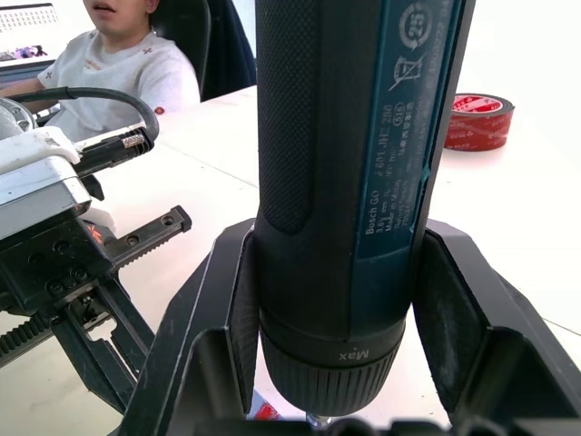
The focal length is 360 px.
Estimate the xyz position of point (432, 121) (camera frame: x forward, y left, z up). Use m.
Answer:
(0.061, -0.025, 0.016)

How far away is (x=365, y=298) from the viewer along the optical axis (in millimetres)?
72

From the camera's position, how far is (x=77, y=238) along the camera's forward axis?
146 mm

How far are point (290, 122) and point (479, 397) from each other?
0.192 feet

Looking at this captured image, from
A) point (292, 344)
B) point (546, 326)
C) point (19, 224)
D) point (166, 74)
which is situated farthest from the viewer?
point (166, 74)

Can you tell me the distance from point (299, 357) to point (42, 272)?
115 mm

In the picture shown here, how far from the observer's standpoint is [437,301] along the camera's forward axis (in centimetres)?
7.0

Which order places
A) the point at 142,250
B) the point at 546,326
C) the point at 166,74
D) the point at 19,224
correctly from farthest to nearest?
the point at 166,74 > the point at 142,250 > the point at 19,224 > the point at 546,326

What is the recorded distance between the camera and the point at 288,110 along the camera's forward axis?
61 mm

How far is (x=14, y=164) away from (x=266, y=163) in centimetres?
11.2

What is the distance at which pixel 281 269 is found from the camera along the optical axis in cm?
7.4

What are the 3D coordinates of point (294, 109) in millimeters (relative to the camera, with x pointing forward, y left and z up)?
(60, -1, 18)

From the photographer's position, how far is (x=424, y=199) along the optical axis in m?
0.068

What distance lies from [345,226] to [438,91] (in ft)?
0.091

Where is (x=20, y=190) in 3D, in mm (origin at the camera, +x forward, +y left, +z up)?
(127, 97, 9)

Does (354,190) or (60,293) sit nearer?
(354,190)

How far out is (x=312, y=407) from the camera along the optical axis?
9.1cm

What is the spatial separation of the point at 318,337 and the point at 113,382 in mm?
97

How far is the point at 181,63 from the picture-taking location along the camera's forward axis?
87.2cm

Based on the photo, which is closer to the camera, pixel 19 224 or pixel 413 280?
pixel 413 280

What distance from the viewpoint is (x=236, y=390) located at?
65 mm

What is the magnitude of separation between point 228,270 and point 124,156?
132 mm

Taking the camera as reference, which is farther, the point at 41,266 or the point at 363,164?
the point at 41,266
